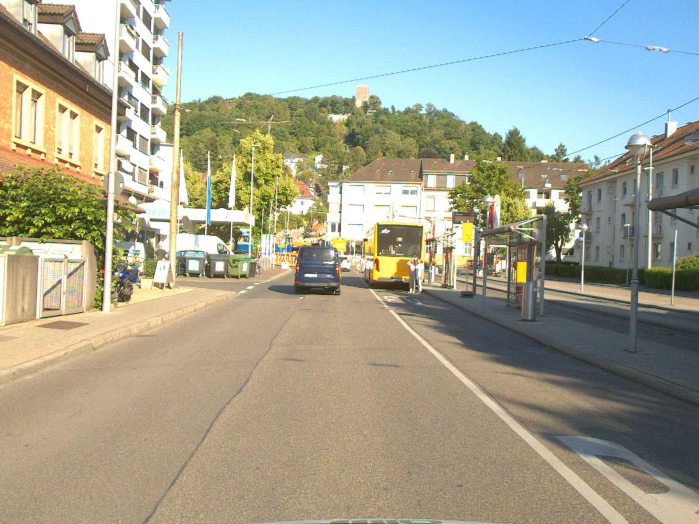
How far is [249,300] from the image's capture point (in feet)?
85.6

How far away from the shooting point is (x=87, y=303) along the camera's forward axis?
1670cm

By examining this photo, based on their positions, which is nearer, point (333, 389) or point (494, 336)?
point (333, 389)

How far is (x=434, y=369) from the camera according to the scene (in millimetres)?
10349

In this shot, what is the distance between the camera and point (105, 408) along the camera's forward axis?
7339 mm

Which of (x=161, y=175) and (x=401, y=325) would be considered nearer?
(x=401, y=325)

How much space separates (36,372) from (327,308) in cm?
1334

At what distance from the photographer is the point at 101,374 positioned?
9.55m

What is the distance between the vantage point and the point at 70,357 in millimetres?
11048

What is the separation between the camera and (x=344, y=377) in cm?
948

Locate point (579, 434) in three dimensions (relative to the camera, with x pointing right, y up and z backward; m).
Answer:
(2.14, -1.53, -6.57)

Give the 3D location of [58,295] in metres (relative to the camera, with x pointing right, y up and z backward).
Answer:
(-6.79, -0.75, -16.45)

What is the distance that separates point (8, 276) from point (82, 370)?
4042 millimetres

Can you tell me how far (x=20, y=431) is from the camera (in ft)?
20.8

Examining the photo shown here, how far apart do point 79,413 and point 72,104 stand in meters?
22.5

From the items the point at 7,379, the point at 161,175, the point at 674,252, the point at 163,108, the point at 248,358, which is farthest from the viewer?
the point at 161,175

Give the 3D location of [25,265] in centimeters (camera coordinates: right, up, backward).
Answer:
(-630, -7, -1375)

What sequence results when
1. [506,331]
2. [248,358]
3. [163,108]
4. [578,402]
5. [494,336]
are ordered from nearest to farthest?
[578,402] → [248,358] → [494,336] → [506,331] → [163,108]

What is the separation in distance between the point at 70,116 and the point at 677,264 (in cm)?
3934

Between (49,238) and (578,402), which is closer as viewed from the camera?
(578,402)

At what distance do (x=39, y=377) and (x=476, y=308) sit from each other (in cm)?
1595

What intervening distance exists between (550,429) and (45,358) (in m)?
7.44

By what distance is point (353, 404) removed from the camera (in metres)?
7.74
